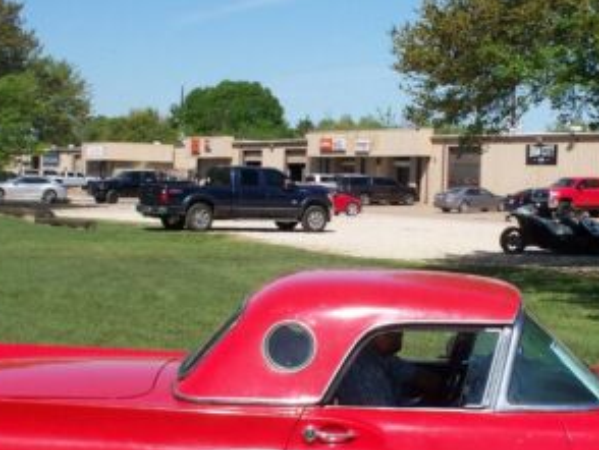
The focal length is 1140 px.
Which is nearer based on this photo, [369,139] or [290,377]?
[290,377]

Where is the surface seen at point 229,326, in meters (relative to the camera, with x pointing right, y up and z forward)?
(-0.27, -0.40, 4.57)

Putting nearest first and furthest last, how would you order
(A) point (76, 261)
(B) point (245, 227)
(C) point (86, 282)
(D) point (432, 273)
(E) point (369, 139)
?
(D) point (432, 273), (C) point (86, 282), (A) point (76, 261), (B) point (245, 227), (E) point (369, 139)

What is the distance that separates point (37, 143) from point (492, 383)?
209 feet

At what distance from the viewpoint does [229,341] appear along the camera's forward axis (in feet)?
14.7

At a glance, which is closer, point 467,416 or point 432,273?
point 467,416

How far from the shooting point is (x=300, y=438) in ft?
13.7

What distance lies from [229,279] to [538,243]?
1206 cm

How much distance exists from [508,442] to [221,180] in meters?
30.3

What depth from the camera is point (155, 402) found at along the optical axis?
442cm

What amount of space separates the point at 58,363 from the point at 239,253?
18951 mm

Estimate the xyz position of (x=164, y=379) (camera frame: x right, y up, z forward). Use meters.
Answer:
(-0.55, -0.64, 4.80)

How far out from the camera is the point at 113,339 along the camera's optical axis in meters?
11.2

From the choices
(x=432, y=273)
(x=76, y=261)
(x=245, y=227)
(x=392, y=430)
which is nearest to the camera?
(x=392, y=430)

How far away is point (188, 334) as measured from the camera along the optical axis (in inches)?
461

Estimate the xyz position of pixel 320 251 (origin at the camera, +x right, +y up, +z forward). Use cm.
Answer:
(50, -60, 2587)

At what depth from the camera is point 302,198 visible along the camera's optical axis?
34631mm

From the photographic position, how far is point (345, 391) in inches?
170

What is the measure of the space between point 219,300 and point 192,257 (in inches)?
312

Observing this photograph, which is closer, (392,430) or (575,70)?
(392,430)

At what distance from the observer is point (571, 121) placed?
69.1 ft

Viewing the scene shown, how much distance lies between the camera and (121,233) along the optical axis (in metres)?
31.7

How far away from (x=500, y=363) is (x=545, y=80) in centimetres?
1604
